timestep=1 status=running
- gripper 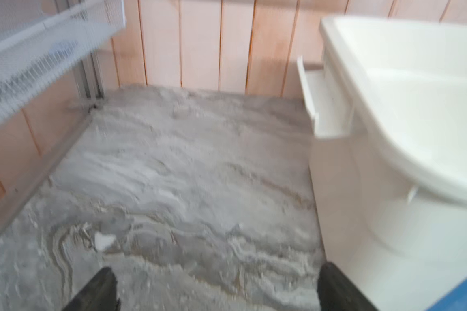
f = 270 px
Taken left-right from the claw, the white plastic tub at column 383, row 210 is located 10 centimeters right.
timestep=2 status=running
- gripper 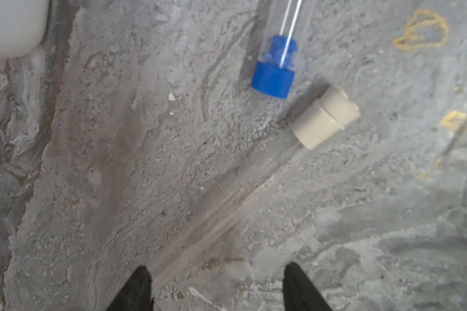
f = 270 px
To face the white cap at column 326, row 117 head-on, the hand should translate 4 centimeters right and 4 centimeters up.
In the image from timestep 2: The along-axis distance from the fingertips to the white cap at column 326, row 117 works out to 3 centimeters.
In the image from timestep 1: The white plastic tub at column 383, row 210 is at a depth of 15 centimeters.
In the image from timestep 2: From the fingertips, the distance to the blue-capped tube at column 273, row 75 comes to 7 centimeters.
